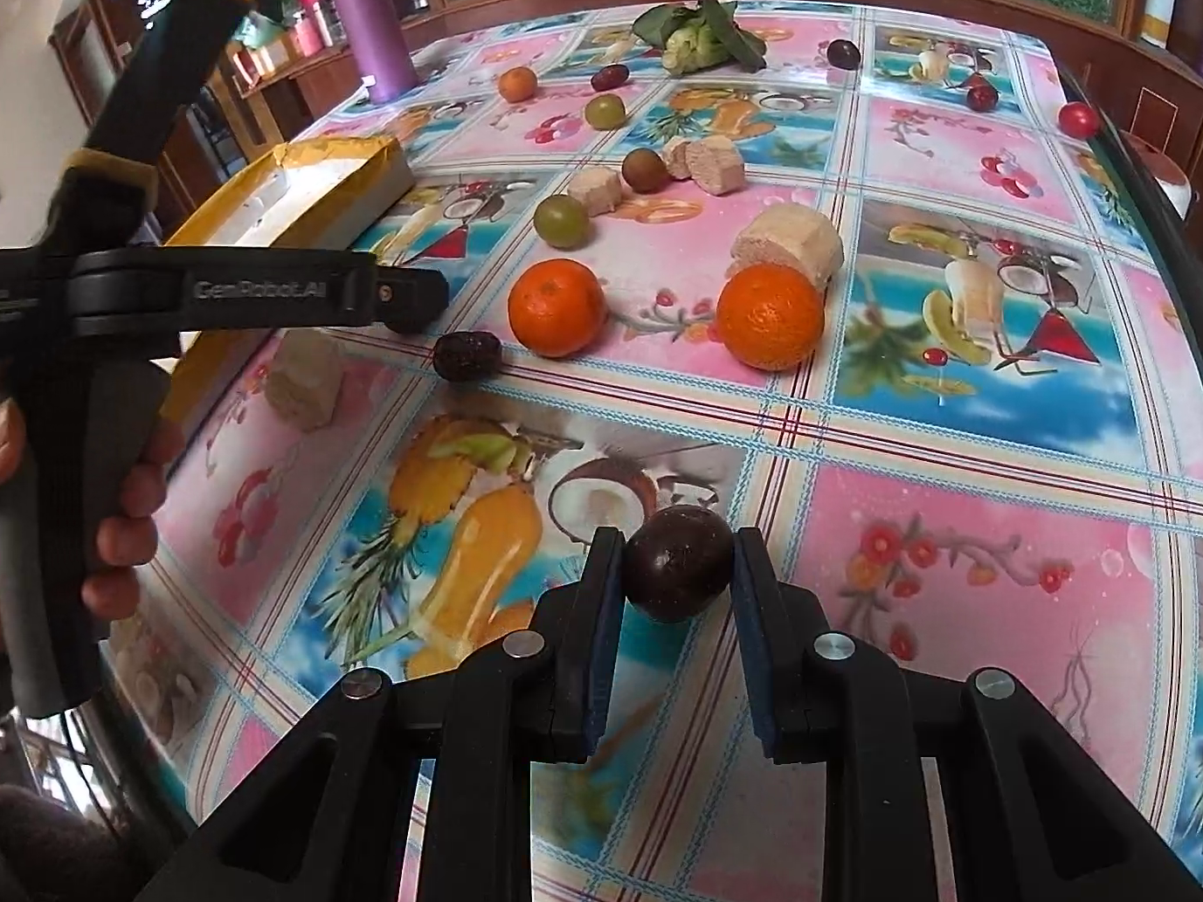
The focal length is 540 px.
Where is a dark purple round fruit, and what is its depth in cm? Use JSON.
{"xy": [675, 560], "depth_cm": 10.6}
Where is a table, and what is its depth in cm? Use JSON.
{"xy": [980, 434], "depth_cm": 15.4}
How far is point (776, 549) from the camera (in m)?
0.142
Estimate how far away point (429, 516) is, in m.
0.160
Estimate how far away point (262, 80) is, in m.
1.285
